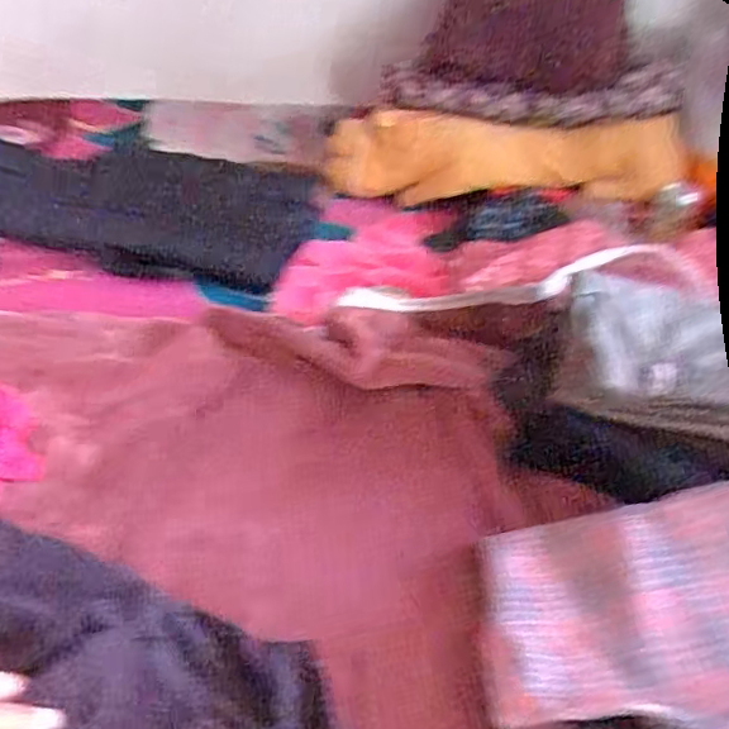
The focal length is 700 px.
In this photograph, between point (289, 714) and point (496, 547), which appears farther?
point (496, 547)

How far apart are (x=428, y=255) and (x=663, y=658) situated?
79.4 centimetres

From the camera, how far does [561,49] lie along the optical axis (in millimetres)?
1233

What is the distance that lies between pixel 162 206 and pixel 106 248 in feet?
0.370

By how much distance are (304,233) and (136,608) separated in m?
0.770

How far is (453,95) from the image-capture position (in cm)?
129.3

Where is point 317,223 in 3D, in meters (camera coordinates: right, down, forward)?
(-0.083, -0.246, 1.229)

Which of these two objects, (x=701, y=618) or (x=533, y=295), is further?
(x=533, y=295)

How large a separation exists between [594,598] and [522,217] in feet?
2.660

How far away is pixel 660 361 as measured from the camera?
665mm

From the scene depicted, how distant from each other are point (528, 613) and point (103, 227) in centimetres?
90.1

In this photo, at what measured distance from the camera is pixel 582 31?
122.3 centimetres

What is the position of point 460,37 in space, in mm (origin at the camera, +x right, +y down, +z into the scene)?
(164, -563, 1213)

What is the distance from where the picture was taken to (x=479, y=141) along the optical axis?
1.325 metres

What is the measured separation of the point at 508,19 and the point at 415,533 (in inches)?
36.79

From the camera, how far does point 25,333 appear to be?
0.869 metres

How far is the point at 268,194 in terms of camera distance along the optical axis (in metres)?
1.237

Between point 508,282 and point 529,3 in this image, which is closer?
point 508,282

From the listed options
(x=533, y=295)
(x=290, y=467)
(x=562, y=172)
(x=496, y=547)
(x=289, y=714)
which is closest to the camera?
(x=289, y=714)

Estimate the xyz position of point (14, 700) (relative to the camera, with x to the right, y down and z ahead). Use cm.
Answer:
(-23.1, 22.2, 46.5)

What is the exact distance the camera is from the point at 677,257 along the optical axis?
3.038 feet

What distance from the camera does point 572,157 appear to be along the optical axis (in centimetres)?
132.2

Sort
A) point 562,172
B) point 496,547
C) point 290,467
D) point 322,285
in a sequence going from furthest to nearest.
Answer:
point 562,172, point 322,285, point 290,467, point 496,547
